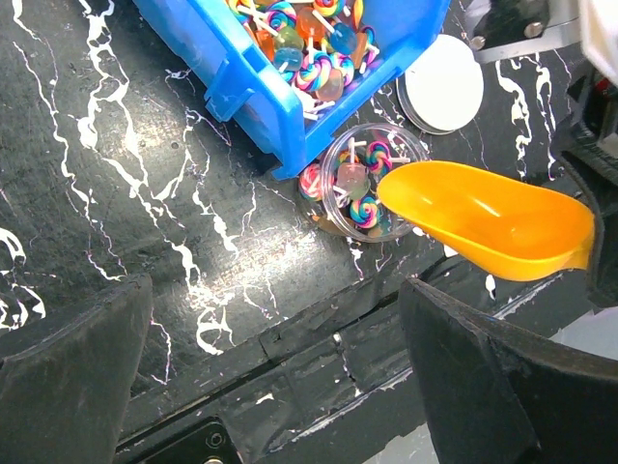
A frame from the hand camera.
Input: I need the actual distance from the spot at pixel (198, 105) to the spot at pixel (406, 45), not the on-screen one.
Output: 6.1 inches
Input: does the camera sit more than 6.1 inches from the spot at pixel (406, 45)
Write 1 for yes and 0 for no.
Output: 1
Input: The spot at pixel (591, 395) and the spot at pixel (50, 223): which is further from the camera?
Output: the spot at pixel (50, 223)
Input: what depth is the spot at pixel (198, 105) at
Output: 11.9 inches
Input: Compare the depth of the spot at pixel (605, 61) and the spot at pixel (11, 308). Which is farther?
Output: the spot at pixel (11, 308)
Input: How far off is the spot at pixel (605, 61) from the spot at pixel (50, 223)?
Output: 12.0 inches
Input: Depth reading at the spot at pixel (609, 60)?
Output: 6.1 inches
